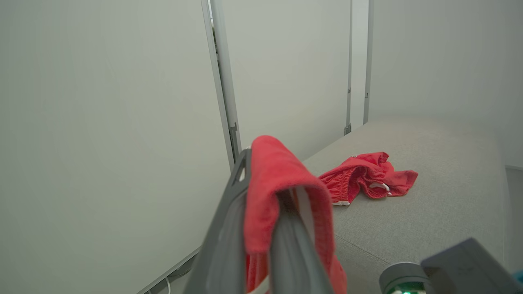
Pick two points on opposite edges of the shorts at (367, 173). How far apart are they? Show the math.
True size ≈ 11.2 cm
Edges: (364, 154), (372, 198)
Size in the image = √((372 - 364)² + (198 - 154)²) = 45 px
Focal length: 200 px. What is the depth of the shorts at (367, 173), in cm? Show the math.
Distance from the camera = focal length × true size / size in the image = 200 × 11.2 / 45 = 49.8 cm
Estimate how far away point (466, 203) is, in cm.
42.0
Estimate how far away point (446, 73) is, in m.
0.993
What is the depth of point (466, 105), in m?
0.972
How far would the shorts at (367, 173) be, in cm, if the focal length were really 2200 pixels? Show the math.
Distance from the camera = focal length × true size / size in the image = 2200 × 11.2 / 45 = 547.6 cm
